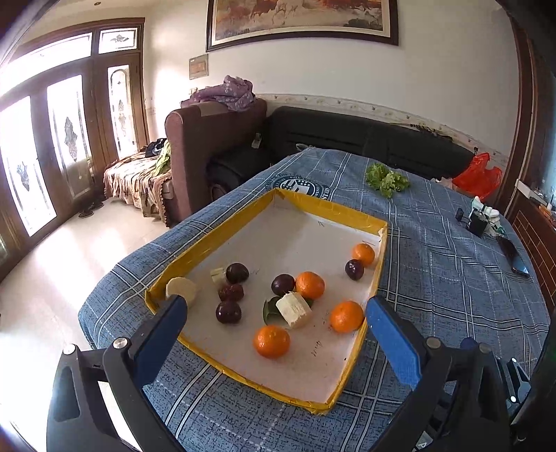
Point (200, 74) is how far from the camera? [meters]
1.82
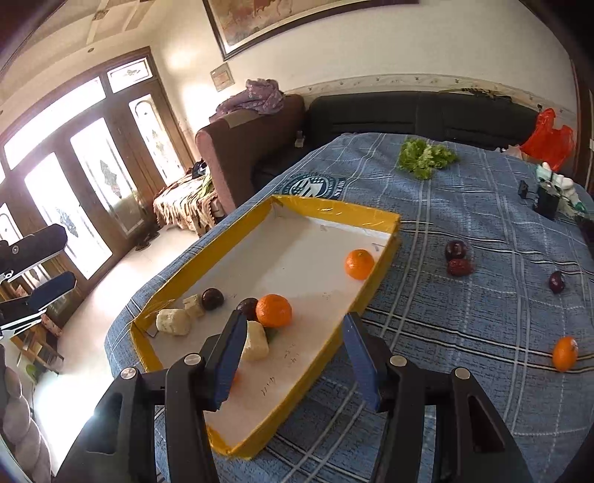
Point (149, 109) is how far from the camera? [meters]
2.16
